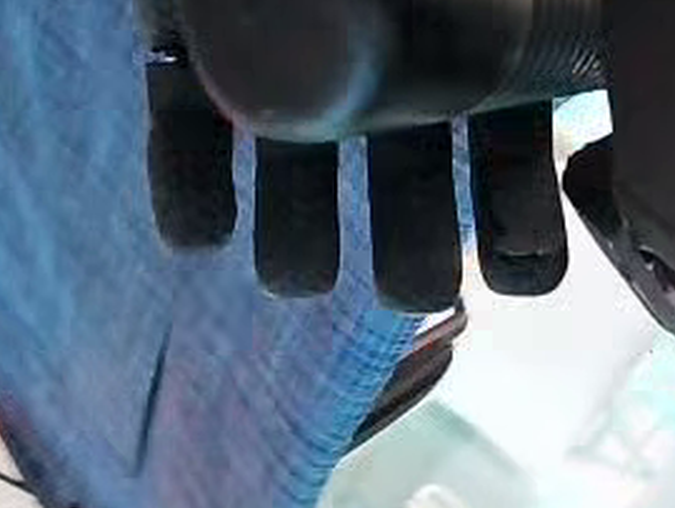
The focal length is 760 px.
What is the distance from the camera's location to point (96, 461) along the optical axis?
0.406 metres

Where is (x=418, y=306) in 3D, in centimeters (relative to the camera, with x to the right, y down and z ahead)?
(1.5, 0.9, 14.1)

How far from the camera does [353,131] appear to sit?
0.252ft

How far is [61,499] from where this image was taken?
44.4cm

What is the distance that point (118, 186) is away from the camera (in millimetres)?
346

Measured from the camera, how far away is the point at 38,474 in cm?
45.9

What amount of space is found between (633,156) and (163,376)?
299 mm

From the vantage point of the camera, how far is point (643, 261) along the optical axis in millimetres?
88

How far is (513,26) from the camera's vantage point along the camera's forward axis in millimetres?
79

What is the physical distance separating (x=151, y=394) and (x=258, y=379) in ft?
0.269

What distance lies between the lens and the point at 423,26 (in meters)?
0.071

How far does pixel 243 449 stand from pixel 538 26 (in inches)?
10.05

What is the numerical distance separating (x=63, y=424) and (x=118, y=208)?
142mm

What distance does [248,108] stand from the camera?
0.261ft

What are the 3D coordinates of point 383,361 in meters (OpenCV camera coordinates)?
(0.016, 0.034, 0.256)

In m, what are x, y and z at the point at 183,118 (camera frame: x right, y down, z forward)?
(-0.026, -0.023, 0.129)
